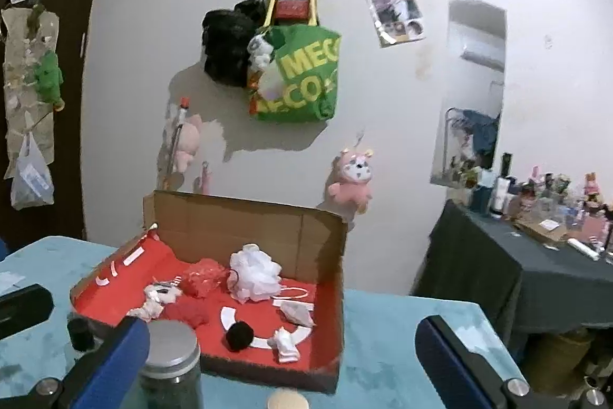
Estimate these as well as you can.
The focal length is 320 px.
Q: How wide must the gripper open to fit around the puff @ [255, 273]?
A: 8.3cm
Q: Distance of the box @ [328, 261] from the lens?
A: 55.9cm
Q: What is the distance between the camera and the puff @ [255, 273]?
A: 49.4cm
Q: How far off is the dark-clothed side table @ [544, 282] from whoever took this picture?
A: 63.8cm
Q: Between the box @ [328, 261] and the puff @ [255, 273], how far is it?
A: 13.9cm
